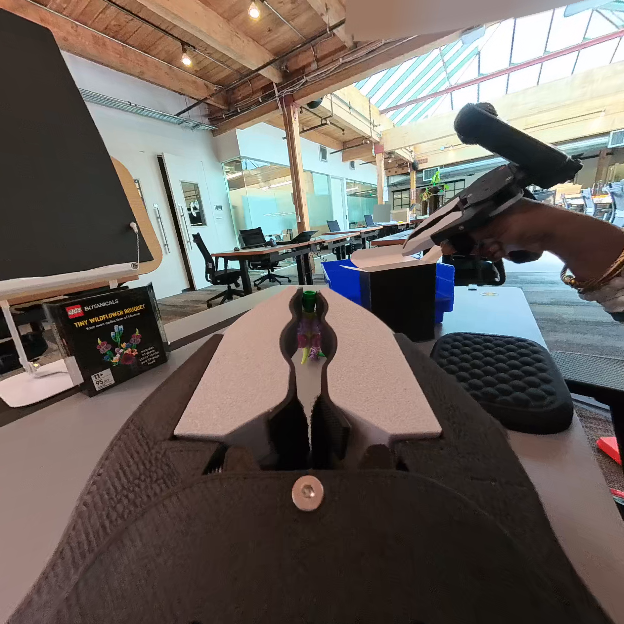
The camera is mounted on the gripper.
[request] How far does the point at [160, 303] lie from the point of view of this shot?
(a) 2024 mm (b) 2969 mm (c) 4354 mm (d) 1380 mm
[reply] c
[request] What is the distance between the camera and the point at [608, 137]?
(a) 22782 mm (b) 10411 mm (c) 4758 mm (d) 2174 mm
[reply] c
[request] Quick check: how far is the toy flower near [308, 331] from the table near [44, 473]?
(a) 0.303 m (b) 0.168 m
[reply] a
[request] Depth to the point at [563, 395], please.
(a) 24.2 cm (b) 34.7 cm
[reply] a
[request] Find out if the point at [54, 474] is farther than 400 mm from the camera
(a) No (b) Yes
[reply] a
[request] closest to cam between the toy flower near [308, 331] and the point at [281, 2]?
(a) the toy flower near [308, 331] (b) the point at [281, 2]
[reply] a
